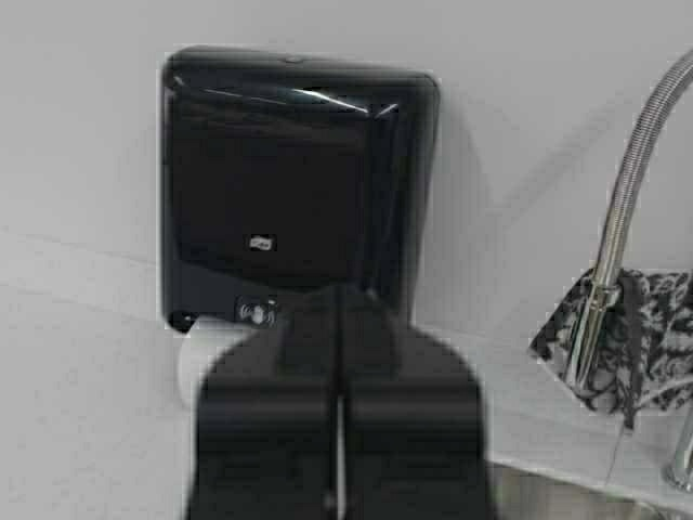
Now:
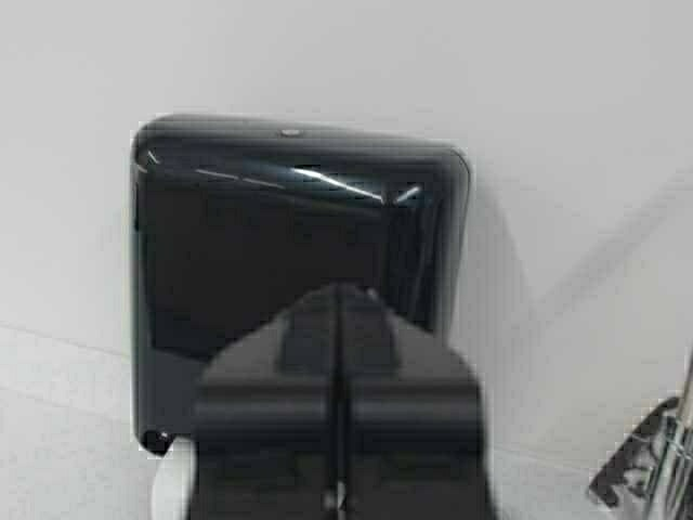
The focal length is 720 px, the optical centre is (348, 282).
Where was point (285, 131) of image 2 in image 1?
[288, 59]
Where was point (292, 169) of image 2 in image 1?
[293, 89]
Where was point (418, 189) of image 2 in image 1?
[397, 104]
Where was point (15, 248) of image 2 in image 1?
[52, 168]
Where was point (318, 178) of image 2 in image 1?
[314, 95]
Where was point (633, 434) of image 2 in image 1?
[564, 301]
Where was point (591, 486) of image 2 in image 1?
[531, 347]
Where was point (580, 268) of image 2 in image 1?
[532, 177]
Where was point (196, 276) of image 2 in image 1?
[216, 180]
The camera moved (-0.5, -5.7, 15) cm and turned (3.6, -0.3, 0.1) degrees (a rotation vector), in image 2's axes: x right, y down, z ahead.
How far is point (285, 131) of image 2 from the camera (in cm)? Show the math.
Same point in image 1: (288, 59)
Lens distortion: small
Corrected for the turn = (288, 59) rotated by (-3.6, 0.3, -0.1) degrees = (292, 108)
Disparity in y = 108 - 131 = -23 px
Pixels from centre = 108 - 282 = -174 px
Depth = (focal length · move down - pixels from centre · move ahead) / disparity = (720 · (-5.7) - (-174) · 15) / (-23) = (-4104 - (-2610)) / (-23) = -1494 / (-23) = 65.0 cm
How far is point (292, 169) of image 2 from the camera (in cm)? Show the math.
Same point in image 1: (293, 89)
Lens distortion: small
Corrected for the turn = (293, 89) rotated by (-3.6, 0.3, -0.1) degrees = (297, 137)
Disparity in y = 137 - 169 = -32 px
Pixels from centre = 137 - 282 = -145 px
Depth = (focal length · move down - pixels from centre · move ahead) / disparity = (720 · (-5.7) - (-145) · 15) / (-32) = (-4104 - (-2175)) / (-32) = -1929 / (-32) = 60.3 cm
